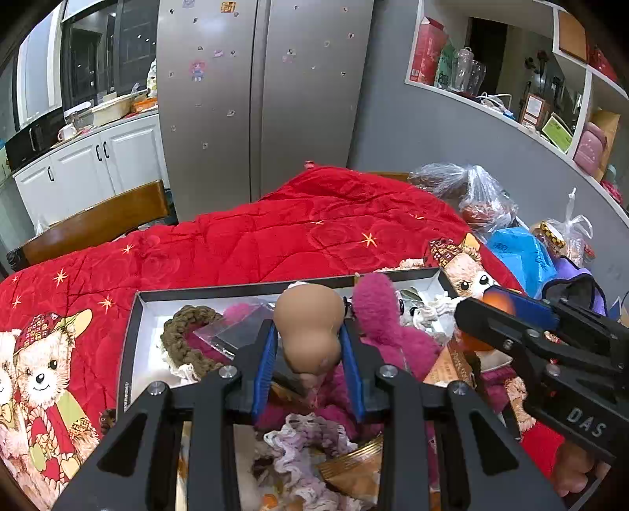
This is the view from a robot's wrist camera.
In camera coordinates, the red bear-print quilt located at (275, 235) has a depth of thirty centimetres.
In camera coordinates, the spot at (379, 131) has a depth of ninety-six centimetres.
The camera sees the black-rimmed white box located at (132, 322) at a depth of sixteen centimetres.
